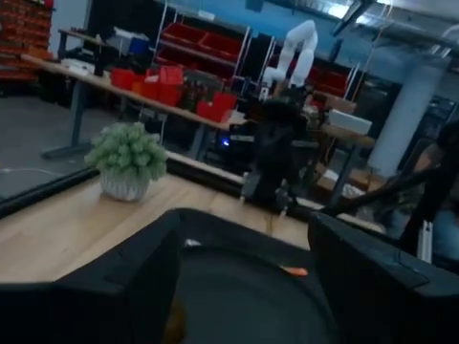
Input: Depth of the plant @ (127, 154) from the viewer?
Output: 21.4 in.
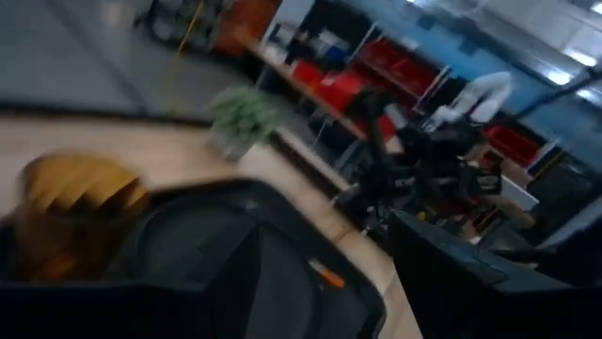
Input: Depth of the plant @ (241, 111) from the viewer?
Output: 23.8 in.
